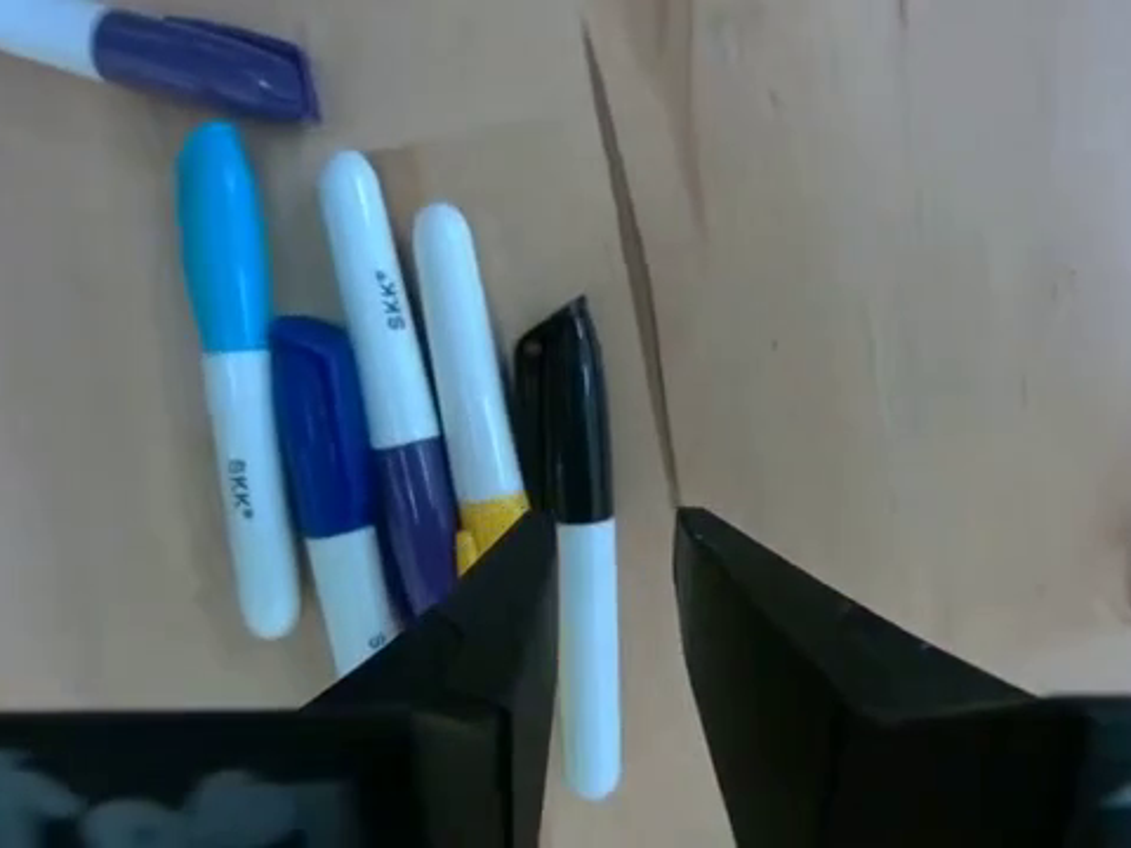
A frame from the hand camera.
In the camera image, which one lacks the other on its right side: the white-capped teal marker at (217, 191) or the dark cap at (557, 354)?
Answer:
The dark cap
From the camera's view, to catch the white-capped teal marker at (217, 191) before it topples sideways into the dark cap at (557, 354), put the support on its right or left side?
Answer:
Right
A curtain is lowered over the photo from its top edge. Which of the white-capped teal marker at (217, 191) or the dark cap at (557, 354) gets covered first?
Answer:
The white-capped teal marker
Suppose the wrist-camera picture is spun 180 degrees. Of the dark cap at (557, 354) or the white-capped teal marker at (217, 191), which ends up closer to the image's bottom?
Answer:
The white-capped teal marker
